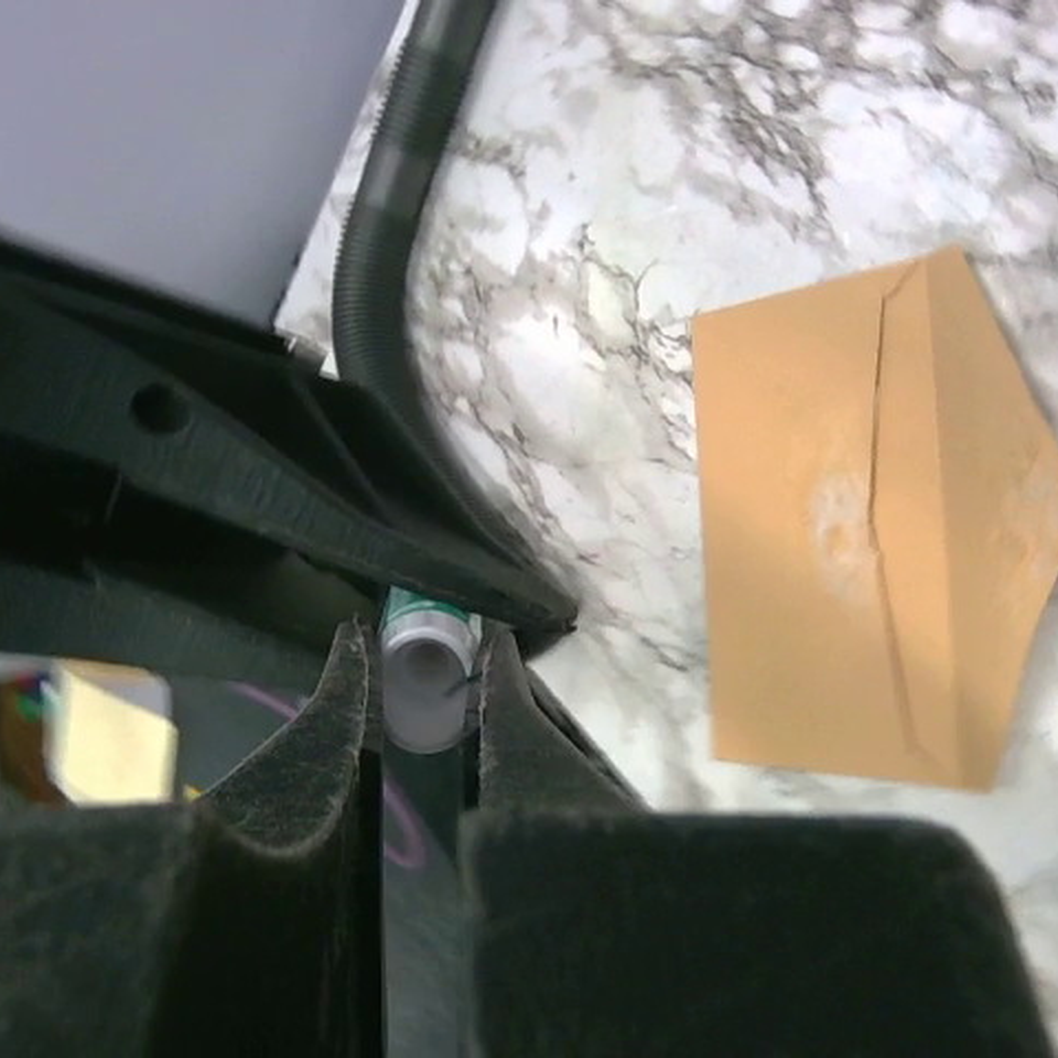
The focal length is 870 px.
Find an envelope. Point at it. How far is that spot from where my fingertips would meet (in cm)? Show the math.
Where the fingertips would meet: at (446, 648), depth ≈ 14.9 cm
Envelope: at (893, 497), depth ≈ 36.6 cm
Forward = object depth − fingertip depth = 36.6 − 14.9 = 21.7 cm
Right of the fingertips ≈ 18.1 cm
Down from the fingertips ≈ -3.6 cm
Distance = √(forward² + right² + down²) = √(21.7² + 18.1² + (-3.6)²) = 28.5 cm
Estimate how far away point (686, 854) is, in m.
0.033
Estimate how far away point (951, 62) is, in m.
0.354
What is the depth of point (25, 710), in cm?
240.2
